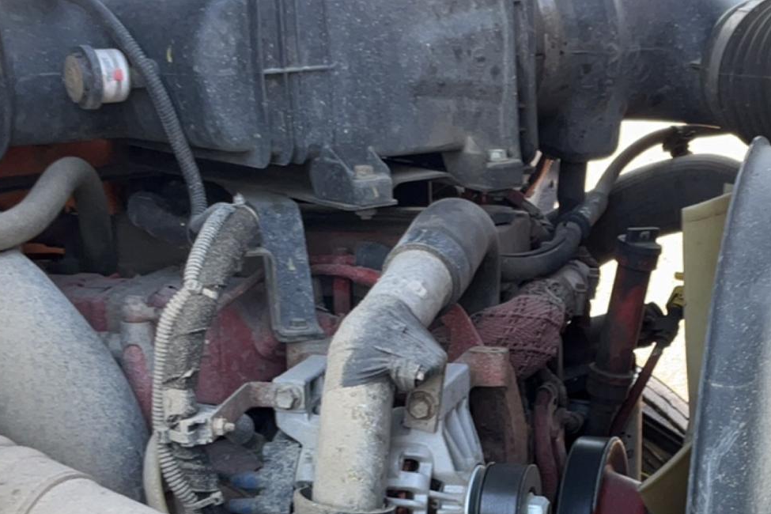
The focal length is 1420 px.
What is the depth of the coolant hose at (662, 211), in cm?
305.9
